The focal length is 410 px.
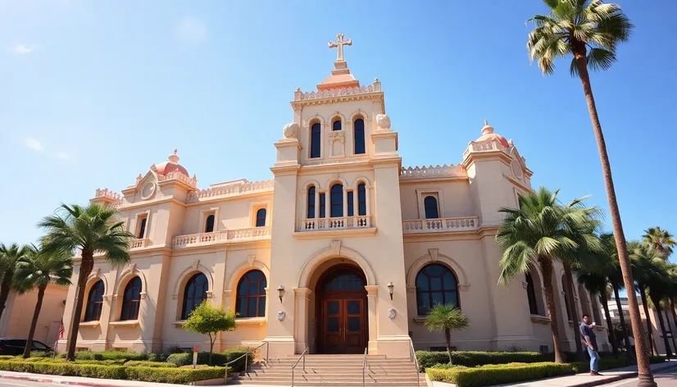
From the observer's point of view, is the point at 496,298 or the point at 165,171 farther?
the point at 165,171

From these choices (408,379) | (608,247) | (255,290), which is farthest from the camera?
(255,290)

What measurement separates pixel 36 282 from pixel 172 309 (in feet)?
30.5

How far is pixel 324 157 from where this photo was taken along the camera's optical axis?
24.6 metres

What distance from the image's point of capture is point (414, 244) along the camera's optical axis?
2323 cm

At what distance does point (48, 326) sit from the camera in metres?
36.0

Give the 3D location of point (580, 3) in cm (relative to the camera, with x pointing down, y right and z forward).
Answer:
(-659, 842, 1437)

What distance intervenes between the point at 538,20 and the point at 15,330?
142ft

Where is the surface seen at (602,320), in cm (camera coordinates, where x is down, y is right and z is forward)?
(914, 1908, 2984)

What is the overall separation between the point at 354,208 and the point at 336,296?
16.6 feet

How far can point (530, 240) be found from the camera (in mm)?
19000

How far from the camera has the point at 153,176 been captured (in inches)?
1169

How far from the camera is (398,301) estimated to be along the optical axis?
20.1 m

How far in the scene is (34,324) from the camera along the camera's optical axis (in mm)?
25359

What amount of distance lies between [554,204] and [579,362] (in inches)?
278

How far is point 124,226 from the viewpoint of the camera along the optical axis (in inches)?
1152

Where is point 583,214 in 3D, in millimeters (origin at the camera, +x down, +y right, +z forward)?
(936, 10956, 18516)

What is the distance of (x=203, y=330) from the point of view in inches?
771

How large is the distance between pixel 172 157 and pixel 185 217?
5520 mm

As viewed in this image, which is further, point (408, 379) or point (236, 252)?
point (236, 252)

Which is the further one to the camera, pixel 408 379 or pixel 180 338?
pixel 180 338

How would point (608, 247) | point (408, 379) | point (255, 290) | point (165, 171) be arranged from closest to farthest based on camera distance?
point (408, 379)
point (608, 247)
point (255, 290)
point (165, 171)

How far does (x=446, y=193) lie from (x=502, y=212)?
357 cm
